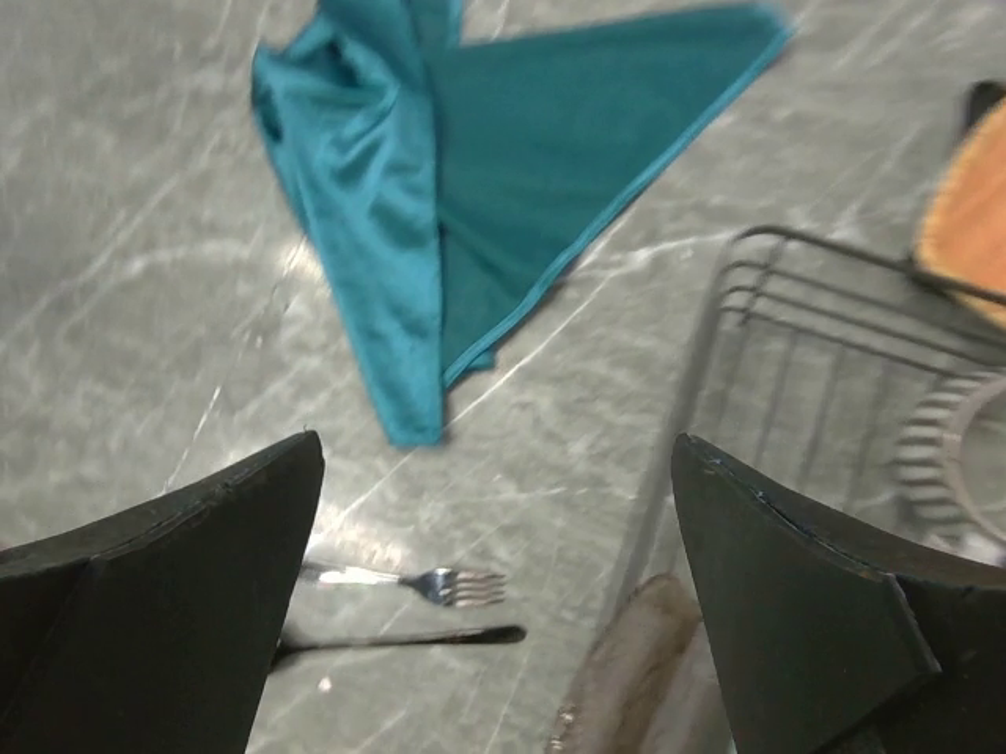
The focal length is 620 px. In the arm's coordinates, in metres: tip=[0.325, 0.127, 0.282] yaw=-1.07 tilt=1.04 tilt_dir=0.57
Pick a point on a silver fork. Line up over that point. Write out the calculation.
Silver fork: pixel (448, 588)
Where the gripper would land: (558, 464)
Error right in the image ≈ -0.074 m
Error up in the image ≈ -0.081 m
Image right, in the arm's axes = (cos(yaw), sin(yaw)) = (cos(-1.07), sin(-1.07)) = (0.480, -0.877)
Image up, in the arm's axes = (-sin(yaw), cos(yaw)) = (0.877, 0.480)
Move = error right * image right + error up * image up = -0.074 * (0.480, -0.877) + (-0.081) * (0.877, 0.480) = (-0.107, 0.026) m
Target = tip + move = (0.325, 0.127) + (-0.107, 0.026) = (0.218, 0.153) m
Length of the move = sqrt((-0.107)^2 + 0.026^2) = 0.110 m
Lined up before the move (within 0.02 m)? 0.110 >= 0.02, so no
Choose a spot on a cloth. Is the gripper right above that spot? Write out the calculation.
Cloth: pixel (448, 172)
Where the gripper would land: (558, 464)
Error right in the image ≈ -0.076 m
Error up in the image ≈ 0.208 m
Image right, in the arm's axes = (cos(yaw), sin(yaw)) = (cos(-1.07), sin(-1.07)) = (0.480, -0.877)
Image up, in the arm's axes = (-sin(yaw), cos(yaw)) = (0.877, 0.480)
Move = error right * image right + error up * image up = -0.076 * (0.480, -0.877) + 0.208 * (0.877, 0.480) = (0.146, 0.166) m
Target = tip + move = (0.325, 0.127) + (0.146, 0.166) = (0.471, 0.293) m
Length of the move = sqrt(0.146^2 + 0.166^2) = 0.221 m
Lined up (within 0.02 m)? 0.221 >= 0.02, so no
